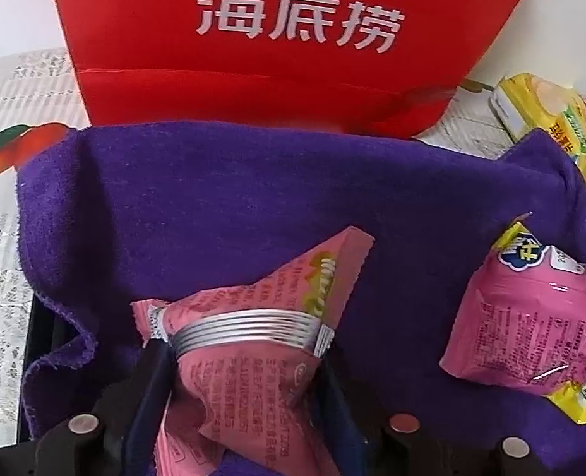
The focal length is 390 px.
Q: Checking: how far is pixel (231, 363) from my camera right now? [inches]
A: ~3.5 in.
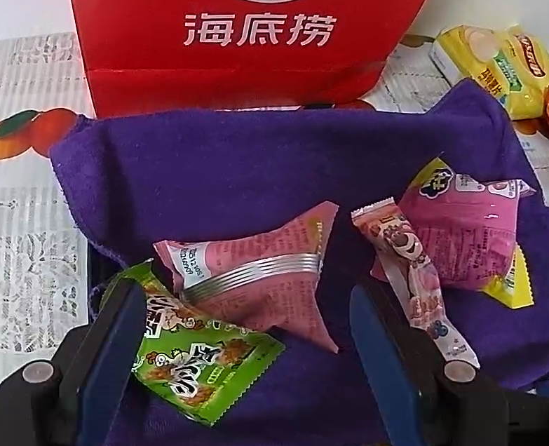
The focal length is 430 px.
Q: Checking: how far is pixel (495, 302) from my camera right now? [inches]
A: ~11.1 in.
